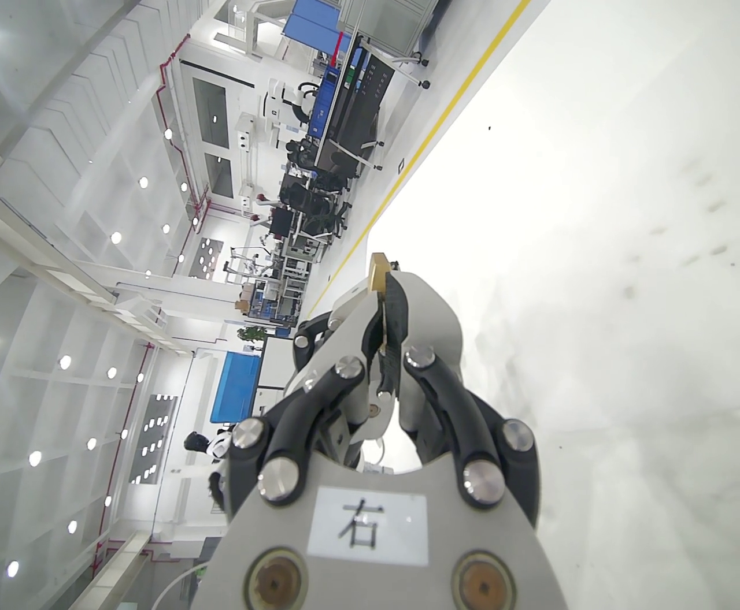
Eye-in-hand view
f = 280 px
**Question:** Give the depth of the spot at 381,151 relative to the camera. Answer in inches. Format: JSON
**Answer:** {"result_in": 131.3}

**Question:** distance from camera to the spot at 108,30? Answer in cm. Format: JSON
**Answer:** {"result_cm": 295.7}

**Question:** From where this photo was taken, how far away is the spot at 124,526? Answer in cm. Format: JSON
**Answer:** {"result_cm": 435.1}

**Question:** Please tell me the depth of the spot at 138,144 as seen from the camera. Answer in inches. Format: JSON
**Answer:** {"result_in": 166.3}

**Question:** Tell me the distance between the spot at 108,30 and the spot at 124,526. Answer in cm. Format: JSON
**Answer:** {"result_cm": 777.7}

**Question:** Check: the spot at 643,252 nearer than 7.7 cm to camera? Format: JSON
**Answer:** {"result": false}

